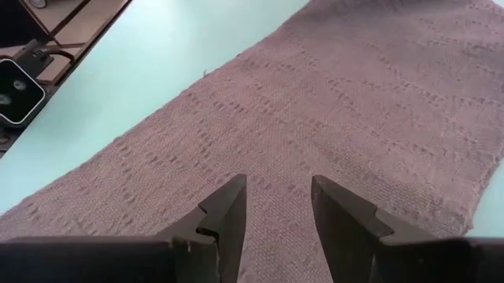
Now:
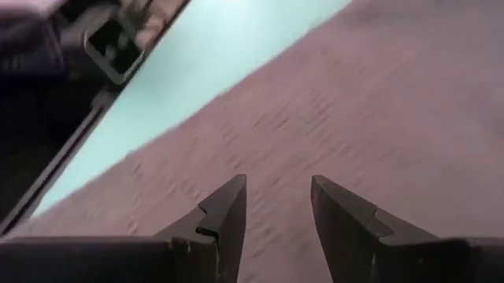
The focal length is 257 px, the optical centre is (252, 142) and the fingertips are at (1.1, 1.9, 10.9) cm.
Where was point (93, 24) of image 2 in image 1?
out of view
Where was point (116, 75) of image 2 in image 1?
[15, 117]
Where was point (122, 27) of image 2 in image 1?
[20, 69]
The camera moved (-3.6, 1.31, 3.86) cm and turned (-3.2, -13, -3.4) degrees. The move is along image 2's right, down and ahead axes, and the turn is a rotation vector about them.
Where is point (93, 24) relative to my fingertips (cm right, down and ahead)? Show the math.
Same point in image 1: out of view, so can't triangulate
Estimated depth ≈ 19.6 cm
Right of the camera ≈ -12.4 cm
Down from the camera ≈ -9.2 cm
From the fingertips = (right, down, depth) - fingertips = (-12.4, -9.2, 19.6) - (1.1, 1.9, 10.9) = (-13.5, -11.1, 8.7) cm
Between the fingers? no
